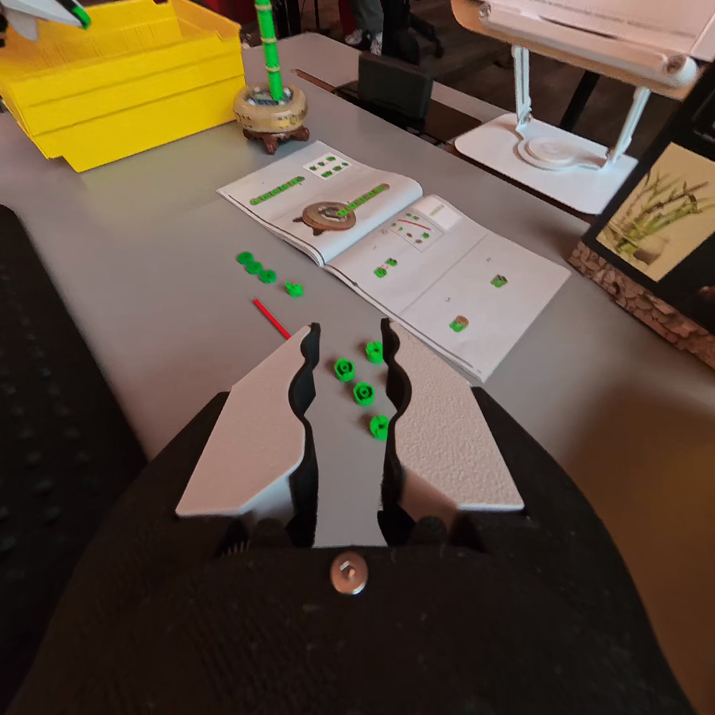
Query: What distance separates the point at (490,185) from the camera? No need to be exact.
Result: 41 cm
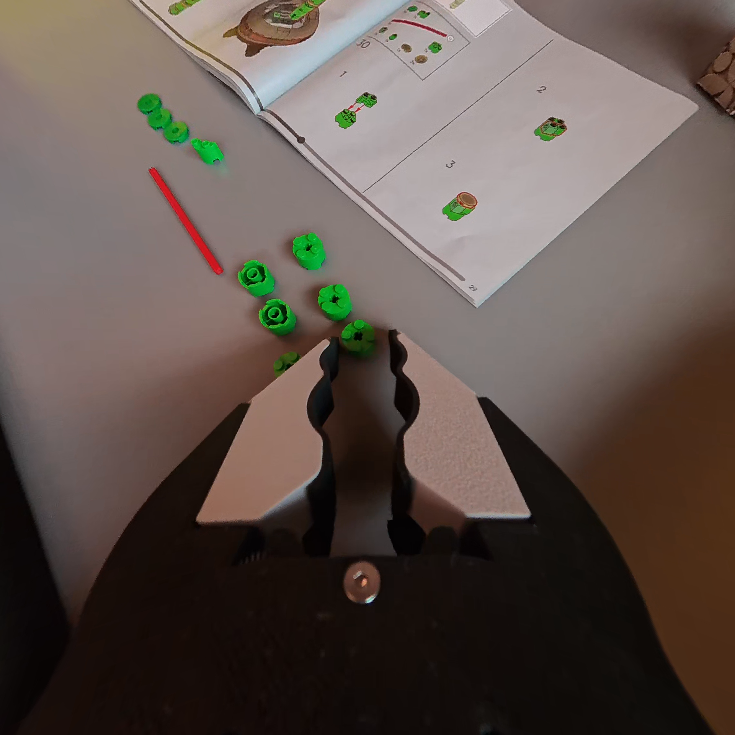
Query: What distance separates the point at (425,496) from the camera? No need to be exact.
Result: 7 cm
